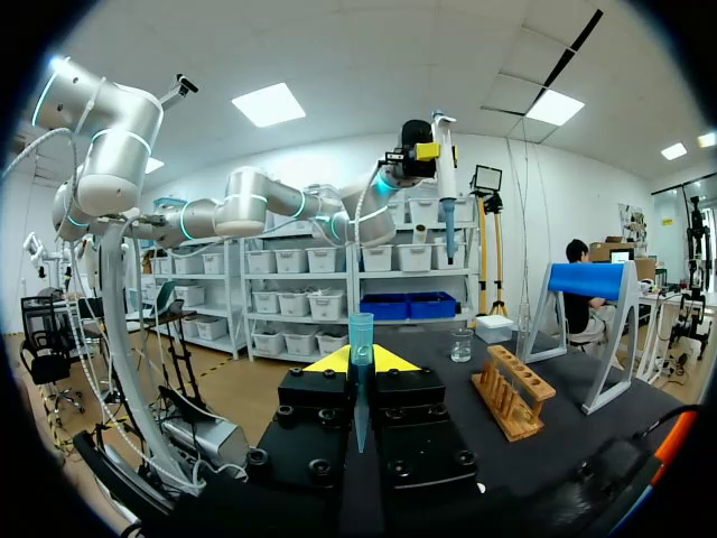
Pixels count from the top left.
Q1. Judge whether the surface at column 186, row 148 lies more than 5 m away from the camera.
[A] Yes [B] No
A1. [B]

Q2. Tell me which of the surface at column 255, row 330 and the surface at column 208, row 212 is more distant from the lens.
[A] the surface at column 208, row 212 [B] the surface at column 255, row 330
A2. [B]

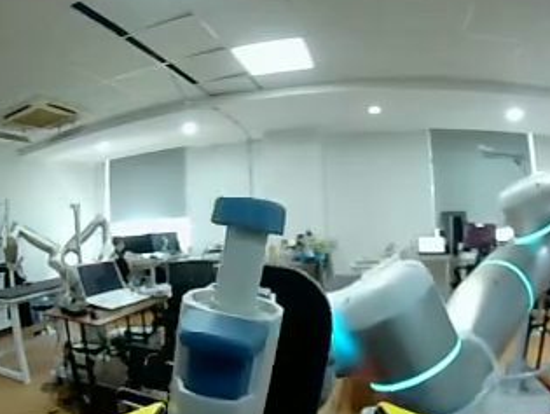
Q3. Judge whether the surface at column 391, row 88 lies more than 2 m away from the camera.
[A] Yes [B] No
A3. [A]

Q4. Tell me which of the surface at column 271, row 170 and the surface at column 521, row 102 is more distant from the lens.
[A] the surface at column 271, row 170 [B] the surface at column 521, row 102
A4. [A]

